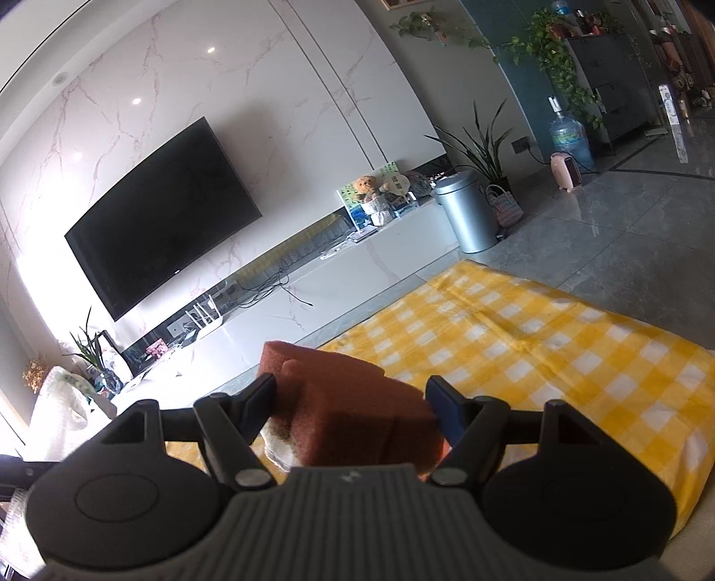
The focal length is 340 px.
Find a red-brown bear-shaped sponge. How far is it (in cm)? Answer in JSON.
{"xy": [353, 416], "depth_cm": 10.5}
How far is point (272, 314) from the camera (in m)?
1.822
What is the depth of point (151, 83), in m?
1.499
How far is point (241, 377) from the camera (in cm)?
185.4
